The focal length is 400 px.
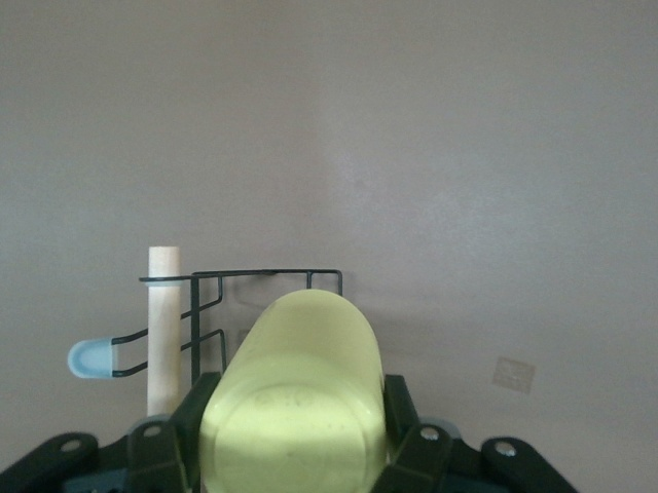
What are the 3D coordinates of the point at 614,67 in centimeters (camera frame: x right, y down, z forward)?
(22.8, -14.6, 31.8)

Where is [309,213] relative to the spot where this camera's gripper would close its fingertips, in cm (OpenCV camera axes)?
(-0.8, -9.0, 18.0)

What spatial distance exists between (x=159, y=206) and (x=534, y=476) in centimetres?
34.8

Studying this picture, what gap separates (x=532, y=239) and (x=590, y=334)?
3.42 inches

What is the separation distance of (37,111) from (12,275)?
0.160 metres

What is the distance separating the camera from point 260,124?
35.3cm

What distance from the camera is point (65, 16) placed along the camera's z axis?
1.250 ft

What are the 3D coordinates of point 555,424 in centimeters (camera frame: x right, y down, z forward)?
(17.8, 14.0, 31.3)

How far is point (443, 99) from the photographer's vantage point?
1.097 feet

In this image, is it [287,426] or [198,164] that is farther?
[198,164]

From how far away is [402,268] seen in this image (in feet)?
1.091

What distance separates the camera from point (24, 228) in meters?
0.377

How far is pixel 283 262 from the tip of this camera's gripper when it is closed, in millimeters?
190

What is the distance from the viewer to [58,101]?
0.378 metres

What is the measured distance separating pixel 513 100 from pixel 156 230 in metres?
0.329

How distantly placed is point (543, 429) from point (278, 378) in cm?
29.0

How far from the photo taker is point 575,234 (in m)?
0.317

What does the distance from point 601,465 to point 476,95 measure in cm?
31.2

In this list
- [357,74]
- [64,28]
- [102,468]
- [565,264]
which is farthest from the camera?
[64,28]

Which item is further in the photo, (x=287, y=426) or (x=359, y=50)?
(x=359, y=50)

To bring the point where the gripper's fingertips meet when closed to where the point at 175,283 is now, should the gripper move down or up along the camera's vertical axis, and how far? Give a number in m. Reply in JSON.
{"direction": "up", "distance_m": 0.044}

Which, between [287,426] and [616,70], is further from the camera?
[616,70]

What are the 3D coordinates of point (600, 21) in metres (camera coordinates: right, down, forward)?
(0.219, -0.185, 0.321)

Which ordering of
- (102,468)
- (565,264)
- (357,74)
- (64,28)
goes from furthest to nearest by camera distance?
(64,28)
(357,74)
(565,264)
(102,468)

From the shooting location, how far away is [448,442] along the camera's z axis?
109 millimetres

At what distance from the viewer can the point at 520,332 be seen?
31.9cm

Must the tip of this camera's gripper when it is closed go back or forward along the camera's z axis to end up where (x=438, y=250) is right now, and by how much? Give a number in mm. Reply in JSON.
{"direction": "forward", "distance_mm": 166}
